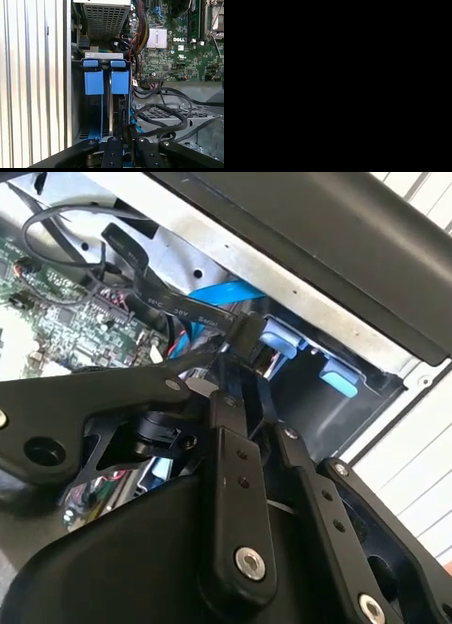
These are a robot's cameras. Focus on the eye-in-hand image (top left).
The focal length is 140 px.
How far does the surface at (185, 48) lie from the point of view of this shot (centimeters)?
Close to 31.9 centimeters.
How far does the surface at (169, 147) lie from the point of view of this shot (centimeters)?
Close to 9.5 centimeters.
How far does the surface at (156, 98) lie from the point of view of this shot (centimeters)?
Close to 32.3 centimeters.
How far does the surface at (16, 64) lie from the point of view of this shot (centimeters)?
Close to 29.2 centimeters.
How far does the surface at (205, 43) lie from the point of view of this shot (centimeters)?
Close to 31.6 centimeters.
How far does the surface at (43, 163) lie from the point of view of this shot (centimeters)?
Close to 7.9 centimeters.
